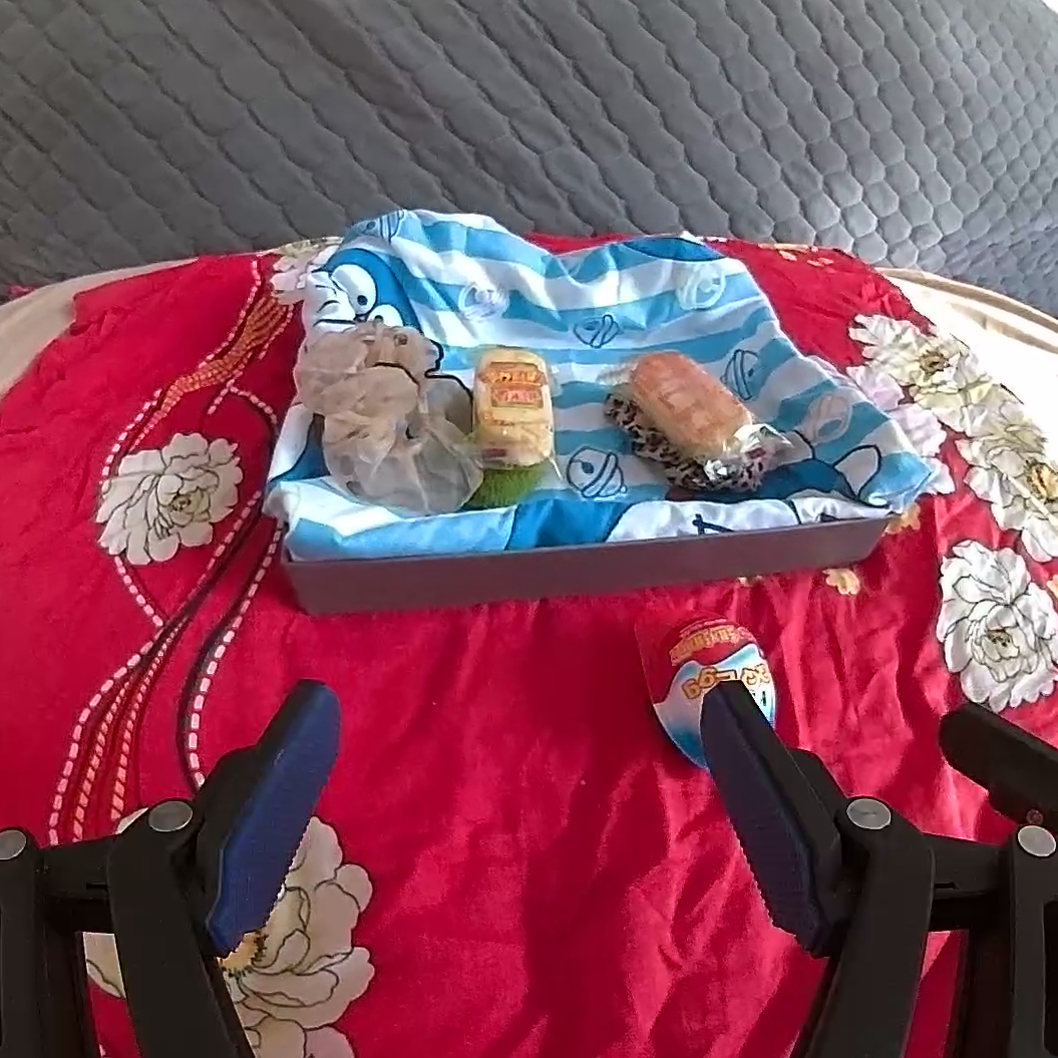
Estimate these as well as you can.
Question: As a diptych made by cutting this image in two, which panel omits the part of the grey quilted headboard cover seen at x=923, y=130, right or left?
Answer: left

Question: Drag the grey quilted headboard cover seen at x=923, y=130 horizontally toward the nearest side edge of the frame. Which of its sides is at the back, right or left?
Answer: left

